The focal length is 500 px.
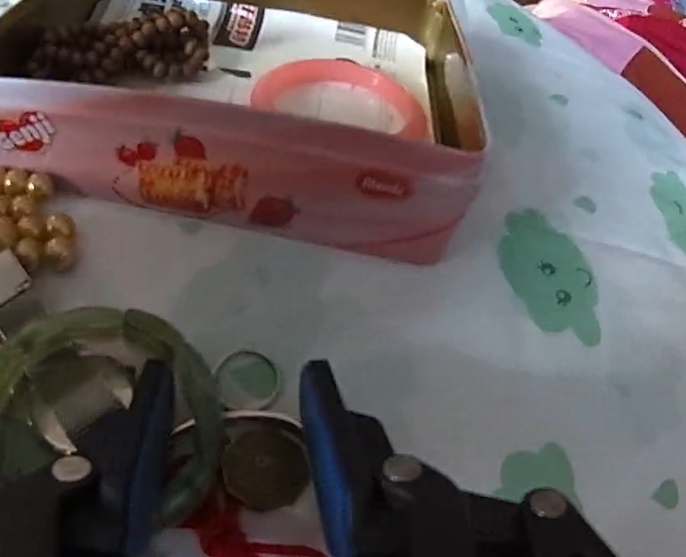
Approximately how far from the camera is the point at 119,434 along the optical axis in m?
0.081

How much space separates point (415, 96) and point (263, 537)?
202mm

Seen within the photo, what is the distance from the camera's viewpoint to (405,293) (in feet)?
0.535

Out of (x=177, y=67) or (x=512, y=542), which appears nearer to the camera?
(x=512, y=542)

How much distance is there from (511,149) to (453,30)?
0.204 feet

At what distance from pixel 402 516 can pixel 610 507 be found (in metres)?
0.106

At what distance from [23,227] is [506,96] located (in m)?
0.246

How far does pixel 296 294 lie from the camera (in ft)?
0.508

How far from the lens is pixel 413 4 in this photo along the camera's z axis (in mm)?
234

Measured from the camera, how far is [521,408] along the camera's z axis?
14.6 centimetres

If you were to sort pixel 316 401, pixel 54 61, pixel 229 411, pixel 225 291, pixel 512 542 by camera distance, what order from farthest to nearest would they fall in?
pixel 54 61, pixel 225 291, pixel 229 411, pixel 316 401, pixel 512 542

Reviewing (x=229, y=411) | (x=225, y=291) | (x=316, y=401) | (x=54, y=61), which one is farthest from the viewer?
(x=54, y=61)

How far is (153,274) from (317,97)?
4.70 inches

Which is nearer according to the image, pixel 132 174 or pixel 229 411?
pixel 229 411

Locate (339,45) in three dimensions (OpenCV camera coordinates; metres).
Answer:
(0.003, -0.125, 0.249)

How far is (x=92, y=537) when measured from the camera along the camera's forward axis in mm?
59

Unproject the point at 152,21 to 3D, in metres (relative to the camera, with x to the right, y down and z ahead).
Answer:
(-0.084, -0.121, 0.198)

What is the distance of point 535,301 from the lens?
172 mm

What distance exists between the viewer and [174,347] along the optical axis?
11.1 cm

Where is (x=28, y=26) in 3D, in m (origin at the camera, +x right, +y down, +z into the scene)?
(-0.136, -0.115, 0.170)

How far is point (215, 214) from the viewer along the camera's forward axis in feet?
0.529

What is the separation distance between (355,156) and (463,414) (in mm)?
81

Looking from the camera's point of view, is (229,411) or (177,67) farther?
(177,67)
